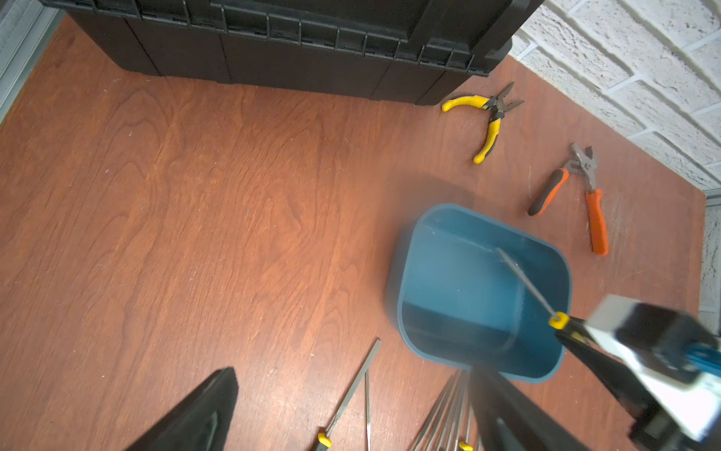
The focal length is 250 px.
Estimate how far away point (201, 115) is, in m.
0.29
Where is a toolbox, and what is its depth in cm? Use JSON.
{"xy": [273, 38], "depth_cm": 21.5}
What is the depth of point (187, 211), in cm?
27.7
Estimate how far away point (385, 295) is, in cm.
32.5
